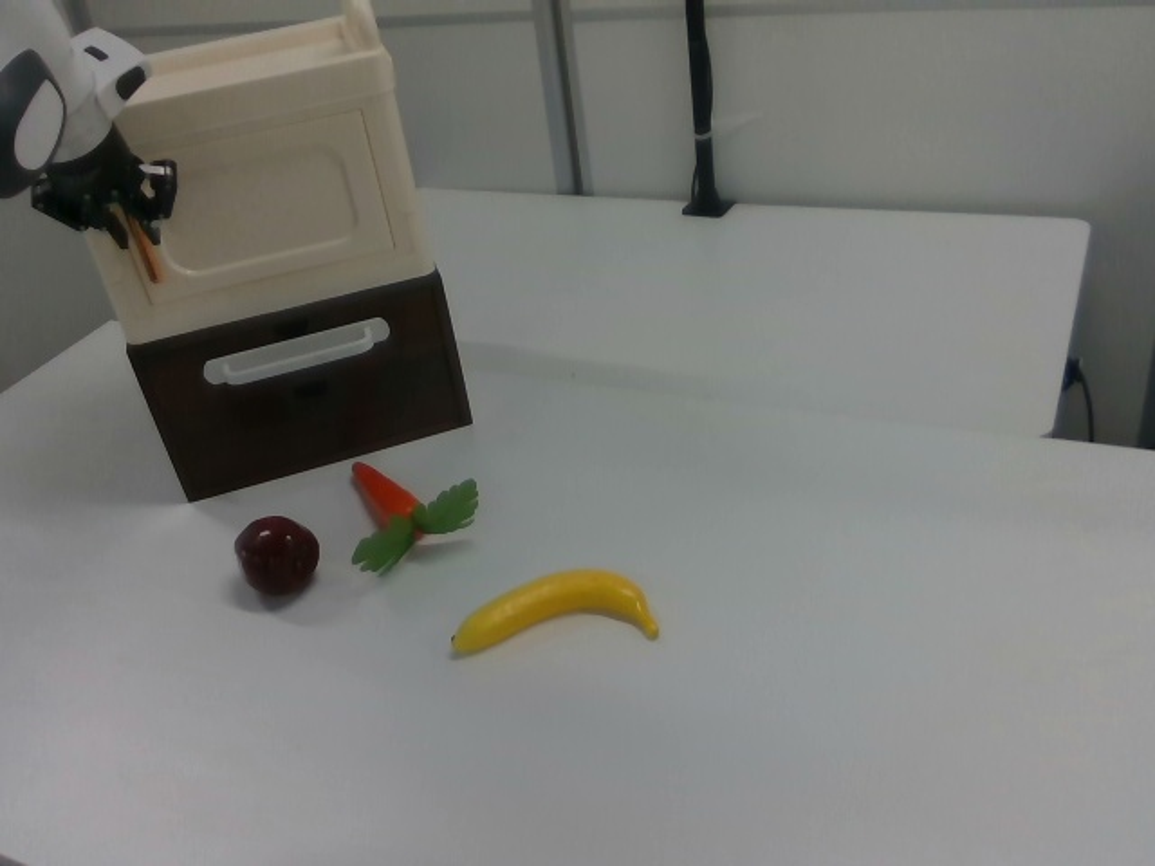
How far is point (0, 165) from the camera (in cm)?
80.0
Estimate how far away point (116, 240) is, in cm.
109.8
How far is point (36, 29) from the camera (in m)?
0.82
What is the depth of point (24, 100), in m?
0.80
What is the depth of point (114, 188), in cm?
101.5
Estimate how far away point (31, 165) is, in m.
0.82
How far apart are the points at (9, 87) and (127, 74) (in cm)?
15.5
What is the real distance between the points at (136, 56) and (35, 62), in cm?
13.8
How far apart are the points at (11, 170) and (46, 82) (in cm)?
7.3
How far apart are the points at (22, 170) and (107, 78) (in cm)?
14.9
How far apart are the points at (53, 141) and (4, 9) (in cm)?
9.7
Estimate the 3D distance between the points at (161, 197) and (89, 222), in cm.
8.5
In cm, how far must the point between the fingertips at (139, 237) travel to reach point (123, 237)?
1.5
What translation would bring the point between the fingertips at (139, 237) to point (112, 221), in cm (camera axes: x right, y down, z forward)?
-1.4, -1.0, -3.3
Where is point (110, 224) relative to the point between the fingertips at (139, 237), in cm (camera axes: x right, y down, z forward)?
-1.3, -0.6, -3.8
